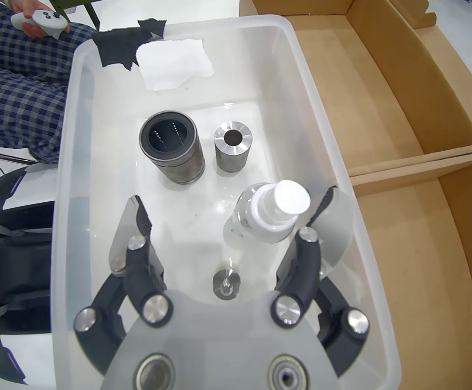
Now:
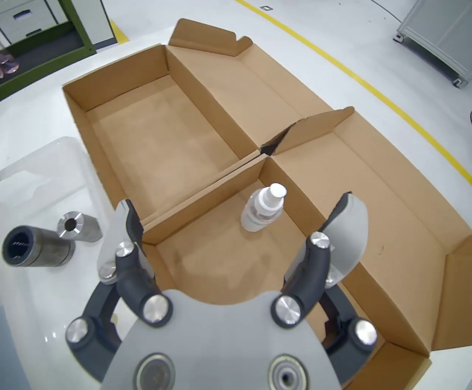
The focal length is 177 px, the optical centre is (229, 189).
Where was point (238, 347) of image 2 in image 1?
on the gripper
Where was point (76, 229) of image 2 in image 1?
[240, 147]
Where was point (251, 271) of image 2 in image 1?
[409, 288]
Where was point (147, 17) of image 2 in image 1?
out of view
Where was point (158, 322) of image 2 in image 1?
on the gripper
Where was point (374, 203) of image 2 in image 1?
out of view
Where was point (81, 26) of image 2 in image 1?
out of view
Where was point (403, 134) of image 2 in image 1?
out of view
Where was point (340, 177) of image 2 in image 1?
out of view
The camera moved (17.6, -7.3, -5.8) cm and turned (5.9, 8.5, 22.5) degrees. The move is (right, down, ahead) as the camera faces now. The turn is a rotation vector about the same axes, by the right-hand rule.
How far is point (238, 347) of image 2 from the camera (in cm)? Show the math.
Same point in image 1: it moves with the camera, so can't triangulate
Depth by eye ≈ 5.0 cm
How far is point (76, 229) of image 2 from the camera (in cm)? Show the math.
Same point in image 1: (240, 147)
Lens distortion: small
Corrected for the turn = (240, 147) rotated by (-5.9, -8.5, -22.5) degrees = (201, 169)
Disparity in x = 201 − 76 = 125 px
Pixels from centre = 201 − 229 = -28 px
Depth = (focal length × move right − pixels from centre × move ahead) ÷ disparity = (177 × 17.6 − (-28) × (-5.8)) ÷ 125 = (3115.2 − 162.4) ÷ 125 = 2952.8 ÷ 125 = 23.6 cm
